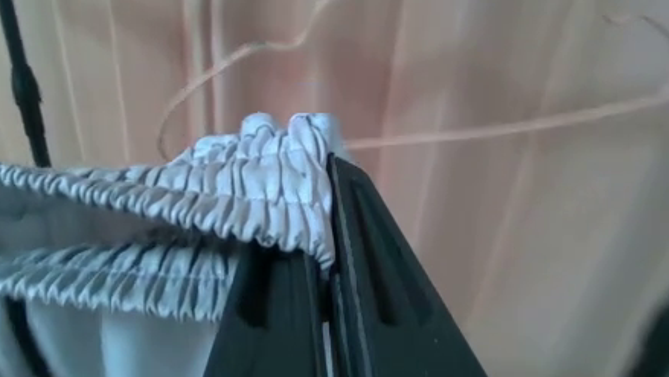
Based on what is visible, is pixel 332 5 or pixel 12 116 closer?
pixel 332 5

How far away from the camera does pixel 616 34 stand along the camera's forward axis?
1.969 feet

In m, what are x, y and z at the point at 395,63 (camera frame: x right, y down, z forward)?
(0.080, -0.169, 0.687)

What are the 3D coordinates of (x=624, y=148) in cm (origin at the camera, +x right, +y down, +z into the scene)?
(35.6, -4.9, 65.5)

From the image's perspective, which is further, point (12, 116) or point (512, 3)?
point (12, 116)

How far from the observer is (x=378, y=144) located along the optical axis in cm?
75.1

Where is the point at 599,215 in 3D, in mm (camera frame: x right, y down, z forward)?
(352, 37, 705)

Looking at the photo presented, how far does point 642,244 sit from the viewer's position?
71.0cm

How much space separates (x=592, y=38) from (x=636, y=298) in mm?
383

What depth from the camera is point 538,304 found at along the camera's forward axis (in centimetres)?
80.5

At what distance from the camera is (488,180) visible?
0.727m

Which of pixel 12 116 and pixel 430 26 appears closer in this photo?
pixel 430 26

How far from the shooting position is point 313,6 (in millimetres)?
680

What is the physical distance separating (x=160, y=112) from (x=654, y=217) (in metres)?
0.747

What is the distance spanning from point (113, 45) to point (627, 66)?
71.6 cm

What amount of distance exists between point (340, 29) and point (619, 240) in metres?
0.473

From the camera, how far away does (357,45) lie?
0.685 m

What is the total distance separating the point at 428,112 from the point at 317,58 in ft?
0.569

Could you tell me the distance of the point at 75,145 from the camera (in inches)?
37.32

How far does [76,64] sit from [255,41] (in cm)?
37.3

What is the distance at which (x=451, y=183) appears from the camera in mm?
749
